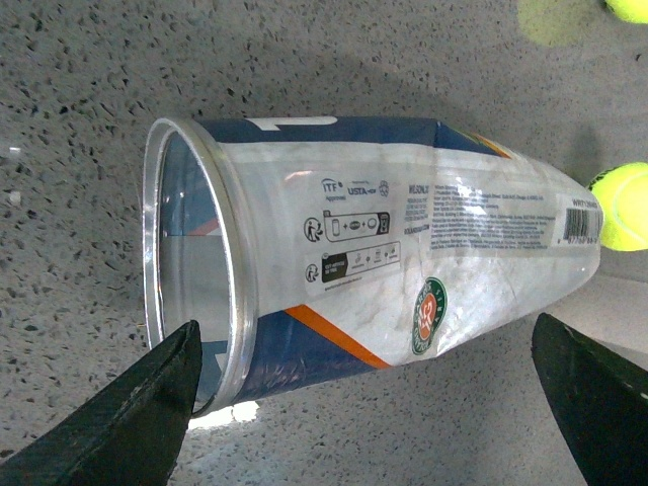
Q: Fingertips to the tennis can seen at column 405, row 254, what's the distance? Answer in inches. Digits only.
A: 1.5
